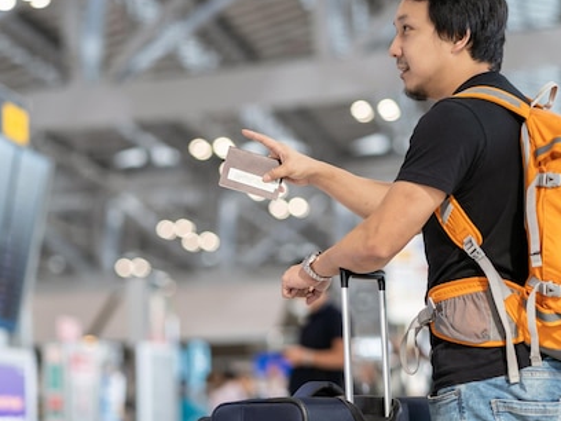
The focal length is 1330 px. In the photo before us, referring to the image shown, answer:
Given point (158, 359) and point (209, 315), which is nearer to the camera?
point (158, 359)

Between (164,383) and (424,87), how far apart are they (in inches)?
462

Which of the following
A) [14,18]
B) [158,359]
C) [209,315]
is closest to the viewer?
[158,359]

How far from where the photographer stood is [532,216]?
2.77m

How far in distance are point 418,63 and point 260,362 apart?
29.3 m

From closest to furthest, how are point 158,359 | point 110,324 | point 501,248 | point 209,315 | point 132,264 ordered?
point 501,248, point 158,359, point 110,324, point 209,315, point 132,264

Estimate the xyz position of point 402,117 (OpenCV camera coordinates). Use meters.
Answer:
(2.17, -1.66, 23.90)

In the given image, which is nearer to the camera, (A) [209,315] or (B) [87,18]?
(B) [87,18]

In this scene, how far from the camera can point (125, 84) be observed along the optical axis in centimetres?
1633

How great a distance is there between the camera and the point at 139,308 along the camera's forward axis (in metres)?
14.3

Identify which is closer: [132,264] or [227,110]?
[227,110]

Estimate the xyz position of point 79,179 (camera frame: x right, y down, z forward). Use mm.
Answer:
(-4539, -697, 29933)

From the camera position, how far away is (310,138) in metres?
25.4

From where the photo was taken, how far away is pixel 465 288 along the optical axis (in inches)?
112

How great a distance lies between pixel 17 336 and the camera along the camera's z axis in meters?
8.65

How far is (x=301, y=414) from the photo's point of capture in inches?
112

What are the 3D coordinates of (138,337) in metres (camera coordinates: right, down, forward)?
(-1.51, 1.35, 14.11)

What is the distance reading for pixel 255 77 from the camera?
629 inches

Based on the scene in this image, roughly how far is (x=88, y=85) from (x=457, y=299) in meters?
13.8

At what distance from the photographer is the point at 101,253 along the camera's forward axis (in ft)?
107

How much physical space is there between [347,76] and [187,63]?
7169 mm

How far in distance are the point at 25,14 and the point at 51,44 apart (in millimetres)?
1559

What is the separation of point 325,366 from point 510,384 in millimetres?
4586
